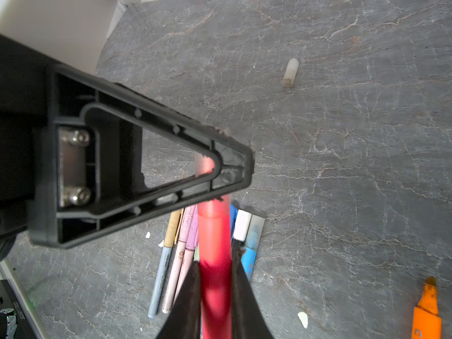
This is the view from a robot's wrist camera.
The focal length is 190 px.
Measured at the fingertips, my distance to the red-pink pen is 2.4 centimetres.
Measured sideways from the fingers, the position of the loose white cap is 10.8 centimetres right.
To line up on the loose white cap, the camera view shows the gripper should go up.
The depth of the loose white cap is 27.3 centimetres.
